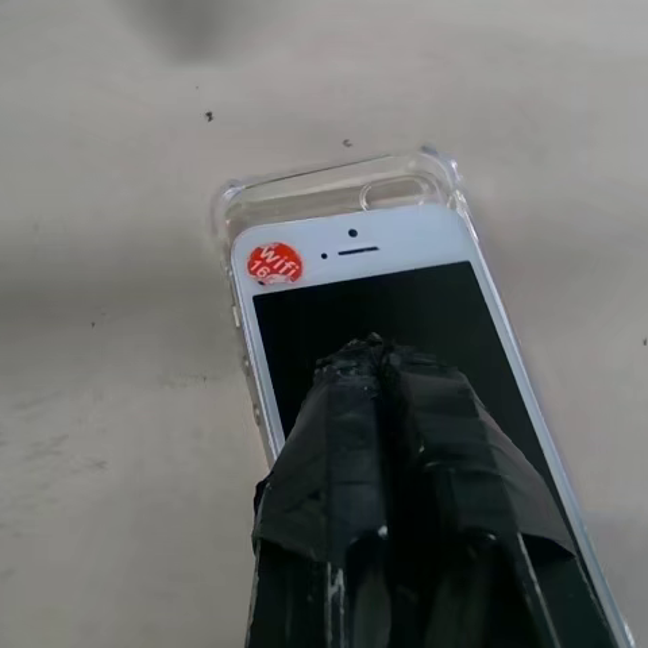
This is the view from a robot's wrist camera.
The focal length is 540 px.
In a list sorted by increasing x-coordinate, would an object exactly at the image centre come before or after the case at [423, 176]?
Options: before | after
before
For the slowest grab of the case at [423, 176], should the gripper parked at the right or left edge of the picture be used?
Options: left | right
left
